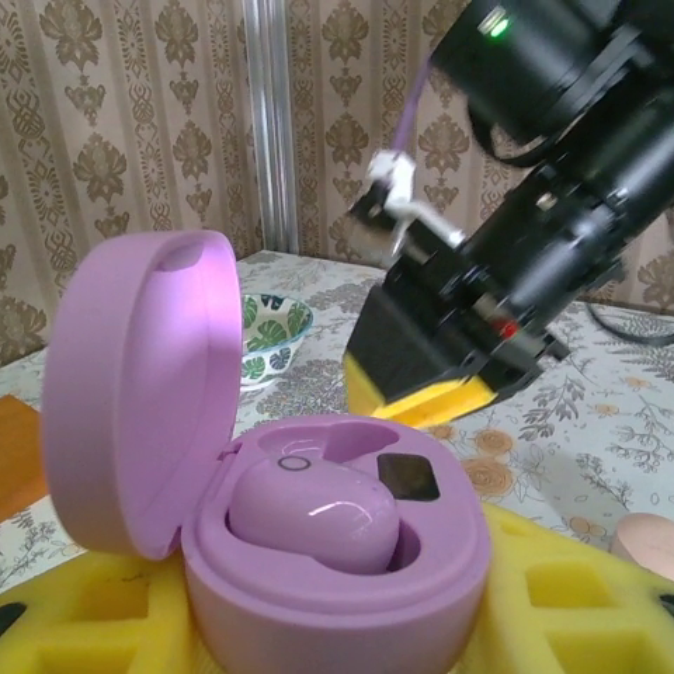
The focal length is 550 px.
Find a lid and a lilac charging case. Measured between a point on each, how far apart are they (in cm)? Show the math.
Lid: pixel (143, 358), depth ≈ 7.4 cm
Lilac charging case: pixel (146, 462), depth ≈ 6.8 cm
Gap across the image ≈ 1.3 cm
Depth gap = 7.4 − 6.8 = 0.6 cm
Total distance = √(gap across the image² + depth gap²) = √(1.3² + 0.6²) = 1.4 cm
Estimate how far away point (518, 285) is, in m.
0.240
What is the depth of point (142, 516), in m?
0.062
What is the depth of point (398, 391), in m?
0.246
